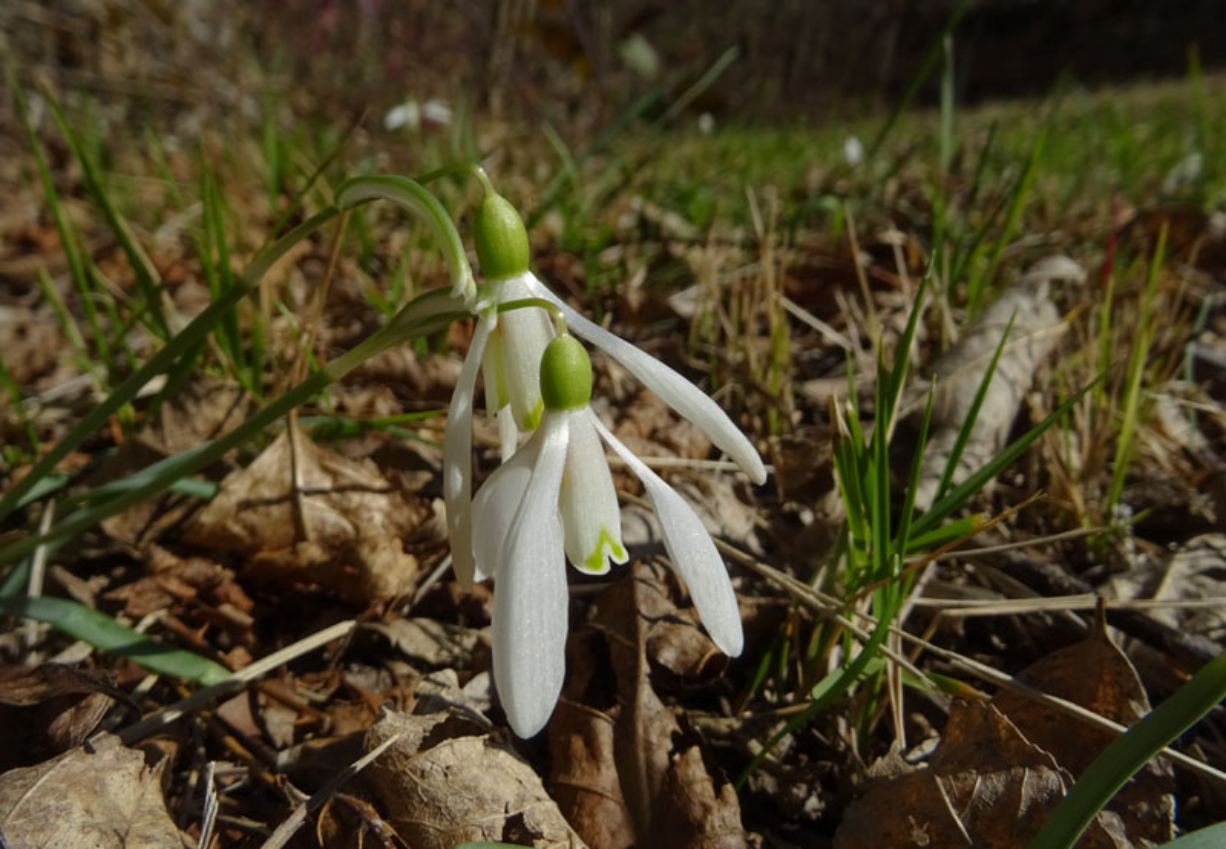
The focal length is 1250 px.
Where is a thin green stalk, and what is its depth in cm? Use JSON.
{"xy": [1134, 377], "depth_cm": 16.5}
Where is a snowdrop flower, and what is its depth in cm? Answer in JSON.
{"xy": [573, 531], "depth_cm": 10.4}
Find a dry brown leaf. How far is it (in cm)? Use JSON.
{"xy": [969, 791], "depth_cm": 11.4}
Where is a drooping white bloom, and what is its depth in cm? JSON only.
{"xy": [520, 373], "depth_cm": 11.0}
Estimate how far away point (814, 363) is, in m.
0.209
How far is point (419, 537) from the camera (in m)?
0.159
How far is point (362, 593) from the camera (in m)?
0.149
